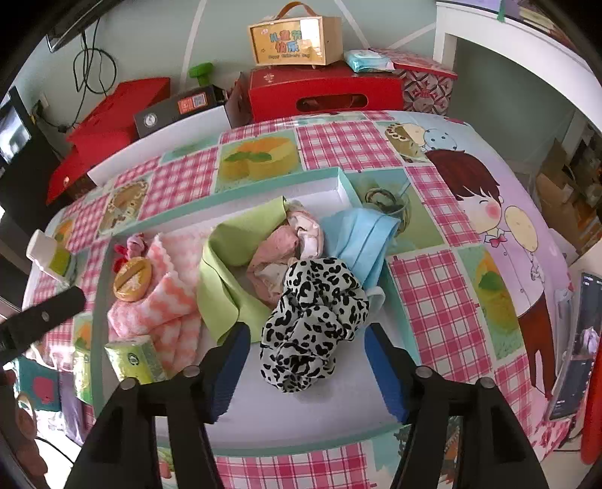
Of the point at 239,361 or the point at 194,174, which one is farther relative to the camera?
the point at 194,174

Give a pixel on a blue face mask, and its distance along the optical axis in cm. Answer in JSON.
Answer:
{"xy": [361, 237], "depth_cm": 16.0}

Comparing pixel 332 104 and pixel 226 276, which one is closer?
pixel 226 276

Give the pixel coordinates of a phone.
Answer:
(576, 346)

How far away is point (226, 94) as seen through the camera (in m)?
0.340

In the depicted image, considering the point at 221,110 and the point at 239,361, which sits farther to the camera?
the point at 221,110

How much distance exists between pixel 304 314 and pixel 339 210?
0.133m

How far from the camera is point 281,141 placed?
299mm

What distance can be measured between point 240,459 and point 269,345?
0.354ft

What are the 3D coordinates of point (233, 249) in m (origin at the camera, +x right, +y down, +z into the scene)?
(-0.059, -0.013, 0.184)

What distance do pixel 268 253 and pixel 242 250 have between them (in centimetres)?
2.4

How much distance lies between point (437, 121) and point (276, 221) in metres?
0.368

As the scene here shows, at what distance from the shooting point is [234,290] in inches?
6.07

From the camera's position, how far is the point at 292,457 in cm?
13.0

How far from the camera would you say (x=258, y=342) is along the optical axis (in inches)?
6.84

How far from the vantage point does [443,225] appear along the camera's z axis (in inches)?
8.24

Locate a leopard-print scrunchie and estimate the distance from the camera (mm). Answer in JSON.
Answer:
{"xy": [316, 320], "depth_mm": 132}

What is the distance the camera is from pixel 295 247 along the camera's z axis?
0.574 ft

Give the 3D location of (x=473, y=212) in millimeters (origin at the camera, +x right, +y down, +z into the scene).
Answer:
(195, -61, 211)

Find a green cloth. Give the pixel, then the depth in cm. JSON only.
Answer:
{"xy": [233, 263], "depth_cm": 19.0}

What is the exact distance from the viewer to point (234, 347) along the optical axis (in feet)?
0.295
